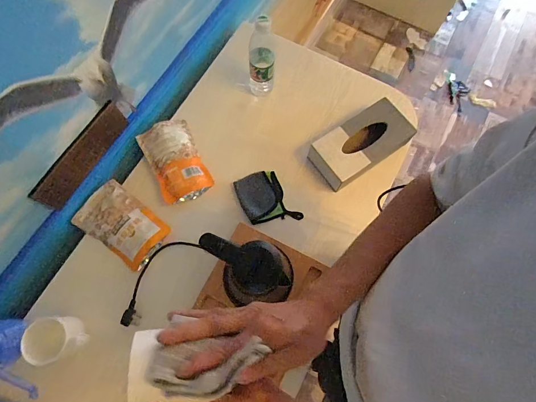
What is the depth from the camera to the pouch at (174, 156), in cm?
82.0
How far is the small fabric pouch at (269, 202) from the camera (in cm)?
80.3
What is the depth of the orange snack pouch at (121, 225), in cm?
76.9
